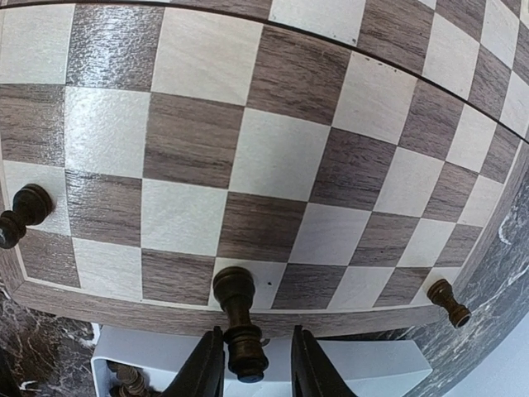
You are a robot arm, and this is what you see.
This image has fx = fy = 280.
Counting only the direction the gripper points, the white divided tray at [375, 368] is ahead of the jaw tips by 39 mm.
To line the gripper up with the white divided tray at [375, 368], it should move 87 mm right and 99 mm down.
